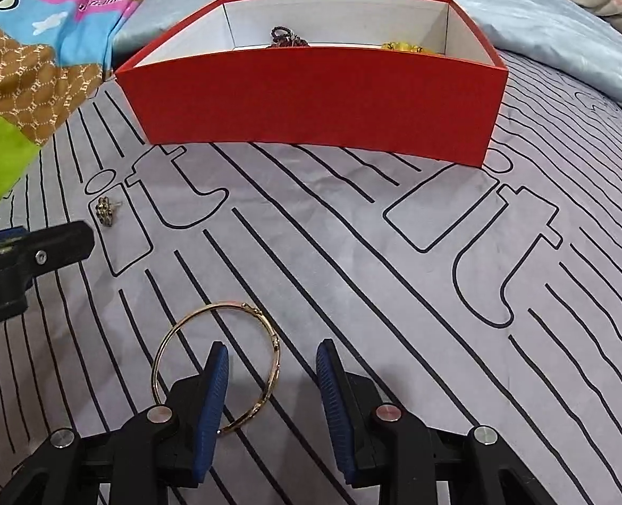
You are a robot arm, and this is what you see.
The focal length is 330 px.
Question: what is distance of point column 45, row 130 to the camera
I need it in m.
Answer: 0.317 m

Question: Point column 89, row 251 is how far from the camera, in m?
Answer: 0.126 m

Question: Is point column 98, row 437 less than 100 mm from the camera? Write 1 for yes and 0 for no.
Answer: 1

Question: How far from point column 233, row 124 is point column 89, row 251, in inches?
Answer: 4.5 in

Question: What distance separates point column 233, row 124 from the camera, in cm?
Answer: 19.0 cm

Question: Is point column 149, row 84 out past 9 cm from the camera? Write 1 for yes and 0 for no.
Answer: 1

